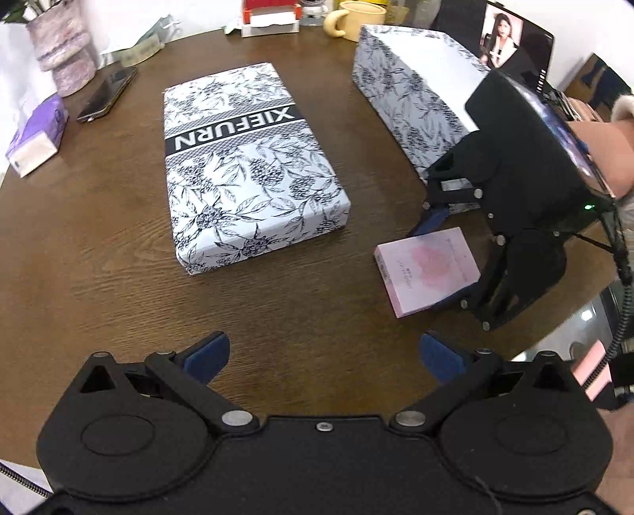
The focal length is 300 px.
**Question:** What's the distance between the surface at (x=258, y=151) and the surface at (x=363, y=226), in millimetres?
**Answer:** around 129 millimetres

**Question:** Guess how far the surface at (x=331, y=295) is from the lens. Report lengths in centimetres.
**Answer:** around 26.0 centimetres

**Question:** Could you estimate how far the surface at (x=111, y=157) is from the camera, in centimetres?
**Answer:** around 30.9 centimetres

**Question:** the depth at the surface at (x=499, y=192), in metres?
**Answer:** around 0.173 metres

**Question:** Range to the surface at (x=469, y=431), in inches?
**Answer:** around 2.0 inches

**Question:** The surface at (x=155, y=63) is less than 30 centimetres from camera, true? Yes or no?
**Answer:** no

